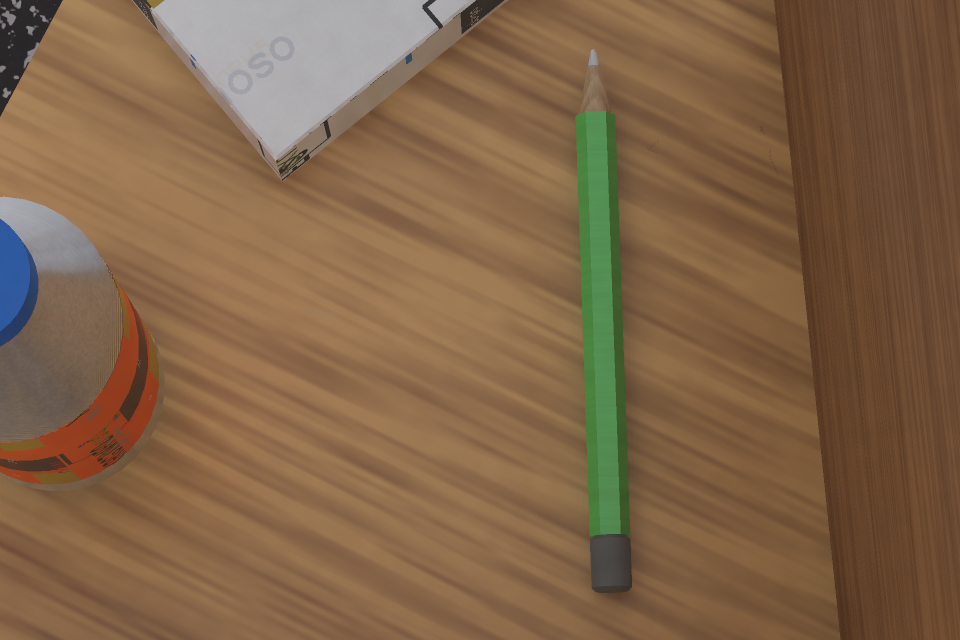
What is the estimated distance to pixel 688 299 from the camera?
876 millimetres

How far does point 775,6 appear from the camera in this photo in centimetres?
88.7

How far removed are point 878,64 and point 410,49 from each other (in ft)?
0.653

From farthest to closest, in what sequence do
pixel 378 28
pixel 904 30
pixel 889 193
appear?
1. pixel 378 28
2. pixel 889 193
3. pixel 904 30

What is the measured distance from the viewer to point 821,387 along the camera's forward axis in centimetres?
85.4

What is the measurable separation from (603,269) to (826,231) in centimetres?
7.7

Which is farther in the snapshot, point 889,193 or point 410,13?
point 410,13

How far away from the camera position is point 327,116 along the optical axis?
858 millimetres

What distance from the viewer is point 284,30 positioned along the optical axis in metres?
0.861

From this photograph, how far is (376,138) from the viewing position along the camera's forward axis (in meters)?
0.884

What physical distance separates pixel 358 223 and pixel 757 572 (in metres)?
0.139

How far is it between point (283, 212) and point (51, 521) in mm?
101

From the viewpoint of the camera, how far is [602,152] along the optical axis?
873mm

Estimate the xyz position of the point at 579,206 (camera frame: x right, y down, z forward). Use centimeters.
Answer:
(2.6, -3.0, 87.5)

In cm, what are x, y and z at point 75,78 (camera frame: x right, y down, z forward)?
(-10.8, -6.4, 88.7)

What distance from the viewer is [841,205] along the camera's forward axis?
776 millimetres

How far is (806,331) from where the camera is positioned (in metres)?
0.874

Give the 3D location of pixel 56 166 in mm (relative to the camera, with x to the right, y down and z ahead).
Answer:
(-112, -41, 883)

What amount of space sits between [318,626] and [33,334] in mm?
158

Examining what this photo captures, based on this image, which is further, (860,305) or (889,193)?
(860,305)

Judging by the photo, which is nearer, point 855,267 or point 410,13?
point 855,267

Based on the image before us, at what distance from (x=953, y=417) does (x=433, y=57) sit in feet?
0.954

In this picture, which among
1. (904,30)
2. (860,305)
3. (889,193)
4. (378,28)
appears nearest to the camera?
(904,30)
